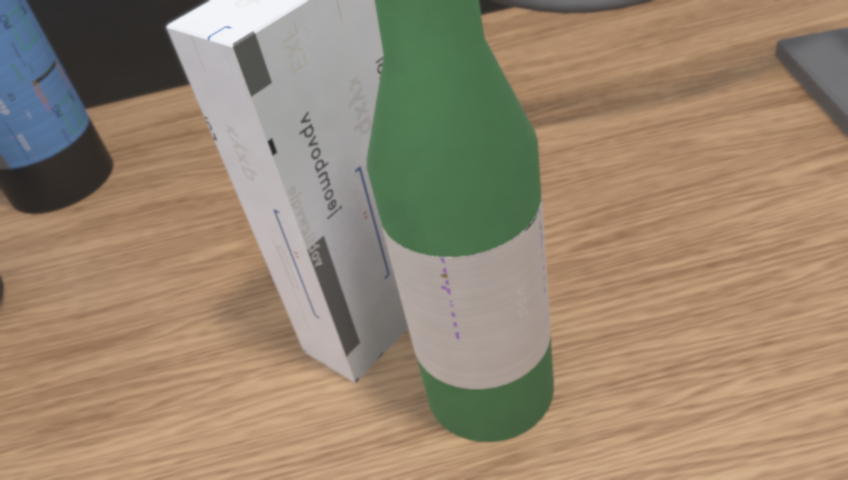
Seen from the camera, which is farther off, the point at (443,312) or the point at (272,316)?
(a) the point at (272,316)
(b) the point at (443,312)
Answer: a
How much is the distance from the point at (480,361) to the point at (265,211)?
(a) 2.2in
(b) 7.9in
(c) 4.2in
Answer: c
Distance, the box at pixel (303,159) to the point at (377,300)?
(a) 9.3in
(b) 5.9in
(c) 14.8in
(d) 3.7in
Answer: d
